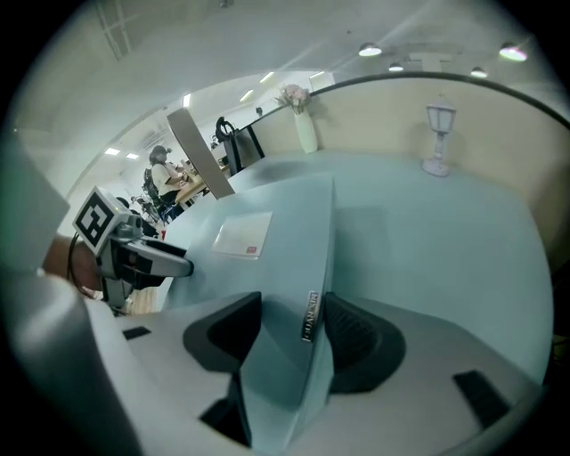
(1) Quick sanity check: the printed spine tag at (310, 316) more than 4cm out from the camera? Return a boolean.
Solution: True
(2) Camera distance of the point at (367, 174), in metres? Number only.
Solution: 0.311
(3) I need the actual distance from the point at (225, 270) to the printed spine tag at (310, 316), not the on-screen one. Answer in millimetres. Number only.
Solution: 93
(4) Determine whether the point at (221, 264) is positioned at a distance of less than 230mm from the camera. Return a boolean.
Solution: True
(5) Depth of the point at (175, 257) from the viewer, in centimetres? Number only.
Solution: 14.2
